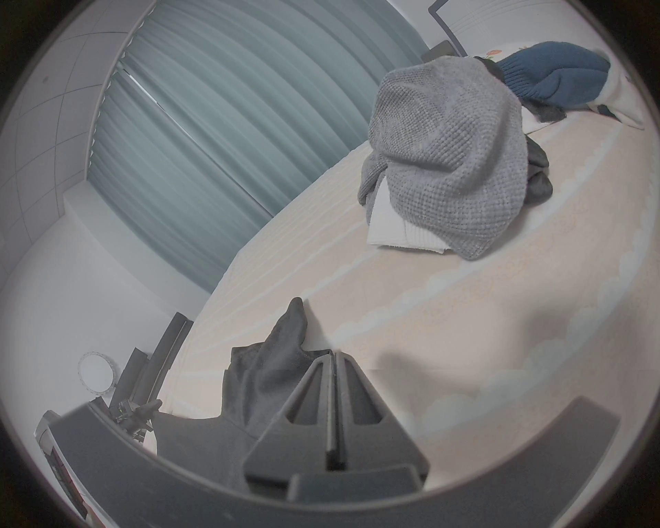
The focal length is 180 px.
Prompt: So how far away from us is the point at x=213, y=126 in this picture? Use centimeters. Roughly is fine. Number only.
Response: 99

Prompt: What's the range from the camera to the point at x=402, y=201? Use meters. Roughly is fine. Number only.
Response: 0.12

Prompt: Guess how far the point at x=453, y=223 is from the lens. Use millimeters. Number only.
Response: 89

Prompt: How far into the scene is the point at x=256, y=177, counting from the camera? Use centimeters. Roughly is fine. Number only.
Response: 128

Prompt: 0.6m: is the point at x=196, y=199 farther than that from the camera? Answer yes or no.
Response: Yes.

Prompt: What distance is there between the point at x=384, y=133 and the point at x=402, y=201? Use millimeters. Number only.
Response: 87

